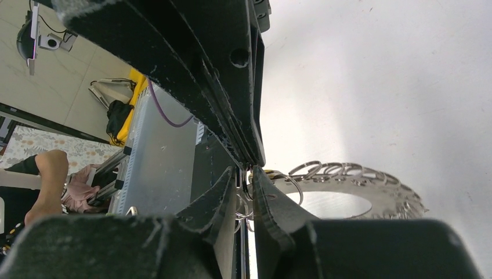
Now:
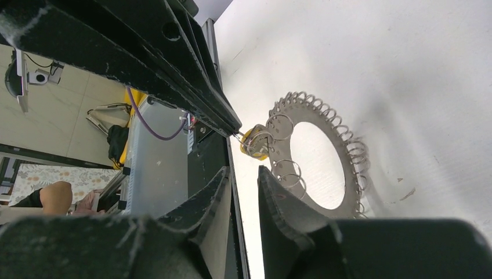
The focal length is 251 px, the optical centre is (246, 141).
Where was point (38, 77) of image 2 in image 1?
[50, 42]
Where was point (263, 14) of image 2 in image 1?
[294, 14]
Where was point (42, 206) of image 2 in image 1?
[38, 173]
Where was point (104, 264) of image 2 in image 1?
on the gripper
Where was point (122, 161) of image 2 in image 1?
[119, 137]
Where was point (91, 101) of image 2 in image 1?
[96, 72]
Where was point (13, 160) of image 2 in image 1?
[8, 120]
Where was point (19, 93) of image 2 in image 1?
[30, 56]
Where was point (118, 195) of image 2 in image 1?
[115, 173]
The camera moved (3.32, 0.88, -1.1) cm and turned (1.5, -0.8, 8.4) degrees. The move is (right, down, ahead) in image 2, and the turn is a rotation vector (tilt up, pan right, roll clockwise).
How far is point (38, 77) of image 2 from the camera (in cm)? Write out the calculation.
Match in image 1: (50, 42)
Lens distortion: small
Without the rotation = (50, 42) rotated by (-1.5, 0.8, -8.4) degrees = (46, 79)
Parallax in x = 46 − 38 = 8 px, too small to triangulate
Depth by eye ≈ 81.6 cm
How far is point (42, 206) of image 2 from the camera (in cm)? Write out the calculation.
Match in image 1: (38, 173)
Lens distortion: small
Without the rotation = (38, 173) rotated by (-1.5, 0.8, -8.4) degrees = (50, 209)
Parallax in x = 50 − 42 = 8 px, too small to triangulate
Depth by eye ≈ 80.9 cm
